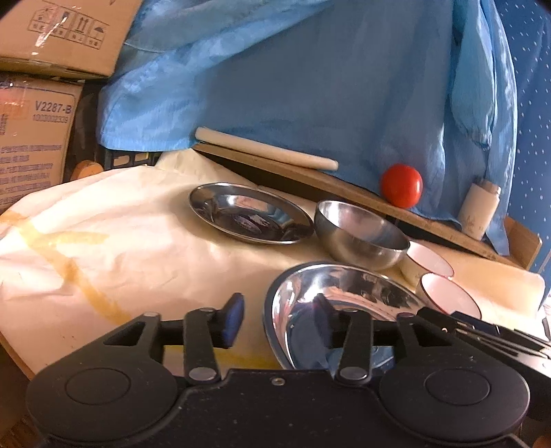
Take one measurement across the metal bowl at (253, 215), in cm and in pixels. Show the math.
Real size ≈ 15.3 cm
Opposite edges: (190, 194), (311, 235)
Size in the image = sqrt((311 - 190)^2 + (235 - 194)^2) = 128 px
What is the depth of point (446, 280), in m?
0.26
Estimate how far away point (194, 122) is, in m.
0.36
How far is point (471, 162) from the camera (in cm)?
37.5
